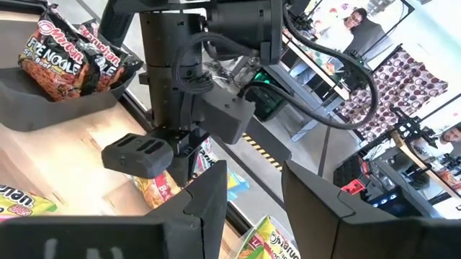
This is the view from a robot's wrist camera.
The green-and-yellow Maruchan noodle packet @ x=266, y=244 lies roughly twelve inches from the fingertips.
